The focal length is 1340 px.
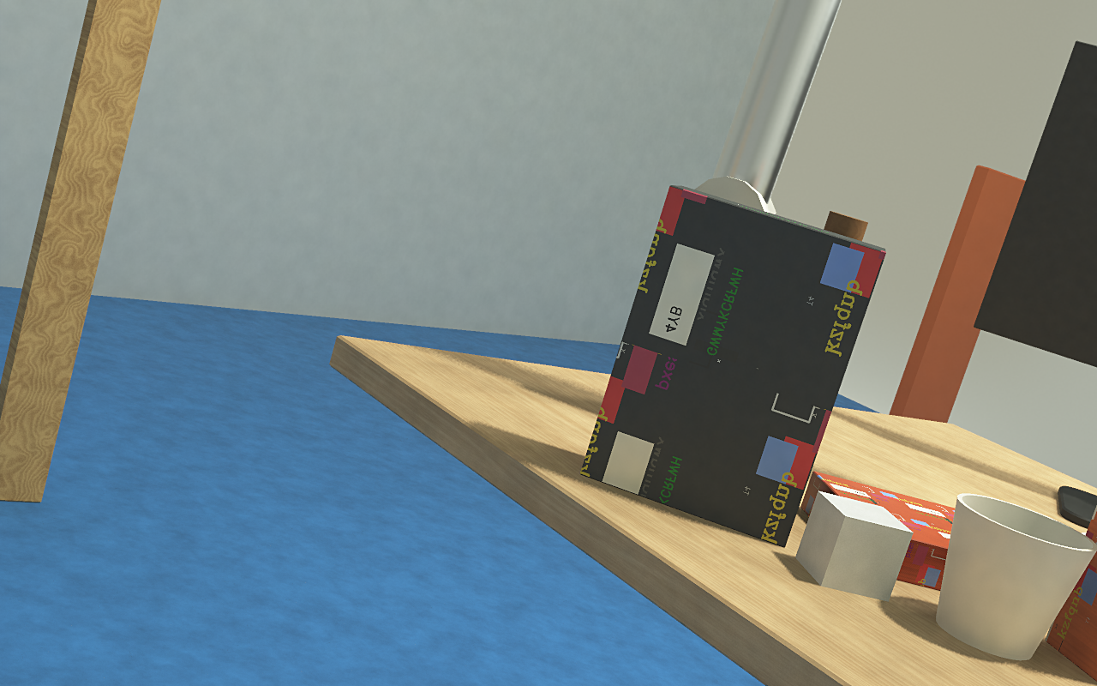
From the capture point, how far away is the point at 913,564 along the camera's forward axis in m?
0.946

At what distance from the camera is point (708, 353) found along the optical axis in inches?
37.04

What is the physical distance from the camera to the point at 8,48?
3.680 meters

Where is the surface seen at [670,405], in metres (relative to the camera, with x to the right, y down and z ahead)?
(0.086, 0.044, 0.951)

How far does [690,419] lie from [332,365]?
380 mm

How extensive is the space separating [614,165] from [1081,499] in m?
4.375

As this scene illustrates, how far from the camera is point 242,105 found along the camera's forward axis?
4.279m

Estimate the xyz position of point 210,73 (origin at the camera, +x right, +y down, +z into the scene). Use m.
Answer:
(-1.046, -0.834, 4.156)

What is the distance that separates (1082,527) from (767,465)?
55.5cm

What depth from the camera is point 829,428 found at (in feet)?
4.789

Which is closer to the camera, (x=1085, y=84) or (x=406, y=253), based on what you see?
(x=1085, y=84)

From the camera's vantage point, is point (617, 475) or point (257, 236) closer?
point (617, 475)

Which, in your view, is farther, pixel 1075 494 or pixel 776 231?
pixel 1075 494

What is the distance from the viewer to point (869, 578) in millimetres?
884

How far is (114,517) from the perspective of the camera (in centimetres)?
249.8

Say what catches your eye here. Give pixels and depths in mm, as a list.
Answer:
- box (731, 363): 938 mm
- block (854, 546): 877 mm

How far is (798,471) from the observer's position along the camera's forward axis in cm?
93.4

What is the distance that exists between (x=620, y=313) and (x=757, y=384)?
5140 millimetres
